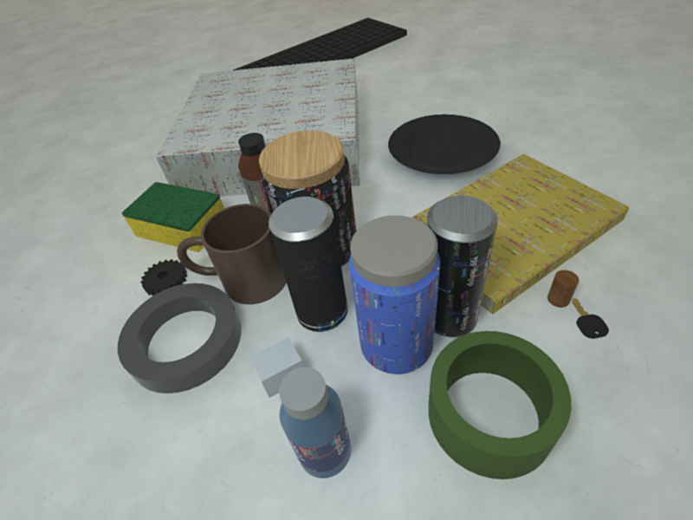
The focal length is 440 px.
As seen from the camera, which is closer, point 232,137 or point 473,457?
point 473,457

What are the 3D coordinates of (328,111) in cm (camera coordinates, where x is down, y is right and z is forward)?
(-20.3, -2.4, 59.6)

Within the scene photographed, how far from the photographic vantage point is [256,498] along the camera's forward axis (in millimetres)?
334

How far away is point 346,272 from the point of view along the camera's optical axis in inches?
19.09

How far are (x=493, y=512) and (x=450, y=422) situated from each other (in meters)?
0.072

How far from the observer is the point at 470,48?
0.864 metres

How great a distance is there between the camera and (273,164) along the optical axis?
1.340 ft

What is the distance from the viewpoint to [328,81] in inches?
25.95

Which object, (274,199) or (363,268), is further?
(274,199)

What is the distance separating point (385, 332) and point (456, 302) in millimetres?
72

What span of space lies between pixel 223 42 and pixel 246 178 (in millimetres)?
680

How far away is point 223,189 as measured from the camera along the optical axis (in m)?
0.597

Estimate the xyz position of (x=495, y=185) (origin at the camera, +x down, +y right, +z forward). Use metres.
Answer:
(-0.091, 0.182, 0.533)

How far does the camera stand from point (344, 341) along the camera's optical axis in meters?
0.424

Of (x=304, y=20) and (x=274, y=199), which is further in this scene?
(x=304, y=20)

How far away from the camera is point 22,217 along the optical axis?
620mm

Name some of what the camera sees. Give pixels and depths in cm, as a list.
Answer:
- sponge (171, 213): 52.4 cm
- cylinder (562, 288): 40.6 cm
- key (590, 322): 40.7 cm
- mug (243, 266): 42.4 cm

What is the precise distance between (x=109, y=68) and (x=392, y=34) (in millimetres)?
637
